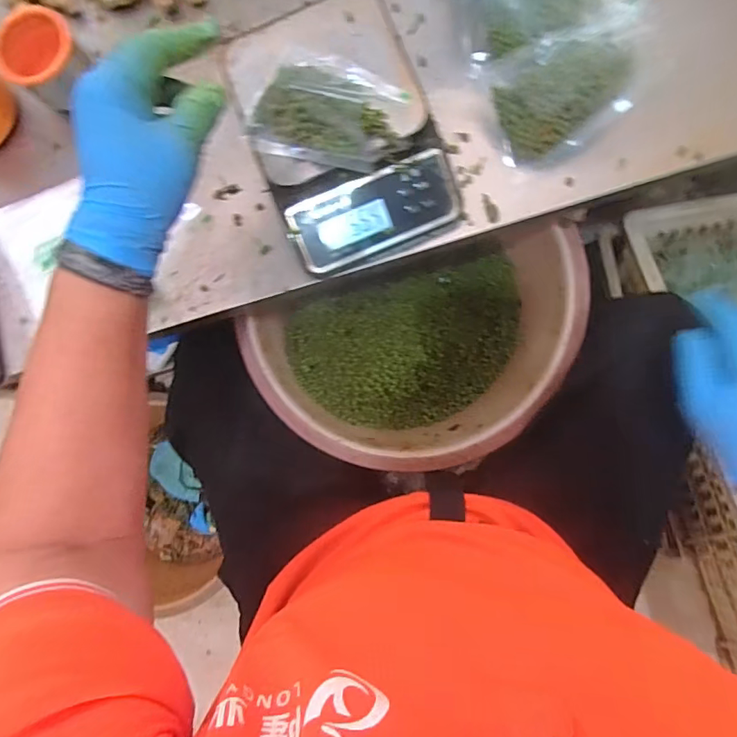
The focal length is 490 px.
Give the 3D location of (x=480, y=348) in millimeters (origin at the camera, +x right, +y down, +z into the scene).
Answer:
(144, -26, 618)

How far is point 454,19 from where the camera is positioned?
44.3 cm

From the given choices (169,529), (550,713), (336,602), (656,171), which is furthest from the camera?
(169,529)

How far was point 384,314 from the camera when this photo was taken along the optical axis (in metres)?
0.579

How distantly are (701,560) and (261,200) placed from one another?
61.4 cm

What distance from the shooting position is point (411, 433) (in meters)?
0.574

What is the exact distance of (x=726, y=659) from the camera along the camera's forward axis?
0.511 m

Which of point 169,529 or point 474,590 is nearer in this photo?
point 474,590

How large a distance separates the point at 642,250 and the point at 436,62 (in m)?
0.317

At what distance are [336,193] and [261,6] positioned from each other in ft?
0.770

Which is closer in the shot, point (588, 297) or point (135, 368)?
point (135, 368)

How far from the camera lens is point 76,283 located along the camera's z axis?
0.283 metres

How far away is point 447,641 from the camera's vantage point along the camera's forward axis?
9.26 inches

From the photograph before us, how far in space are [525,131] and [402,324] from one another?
0.771 feet

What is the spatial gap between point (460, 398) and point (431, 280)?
0.154 meters

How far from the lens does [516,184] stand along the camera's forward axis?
428 millimetres

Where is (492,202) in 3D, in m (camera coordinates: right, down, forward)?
(0.111, -0.149, 0.430)

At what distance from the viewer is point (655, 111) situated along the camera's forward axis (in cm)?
42.2

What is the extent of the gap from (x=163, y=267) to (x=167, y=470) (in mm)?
516

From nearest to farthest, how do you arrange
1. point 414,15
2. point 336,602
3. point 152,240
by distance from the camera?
point 336,602
point 152,240
point 414,15

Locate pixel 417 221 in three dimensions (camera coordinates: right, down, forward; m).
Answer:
(0.044, -0.130, 0.426)

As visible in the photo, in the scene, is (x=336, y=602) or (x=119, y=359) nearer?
(x=336, y=602)

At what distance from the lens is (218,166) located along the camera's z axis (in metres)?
0.463
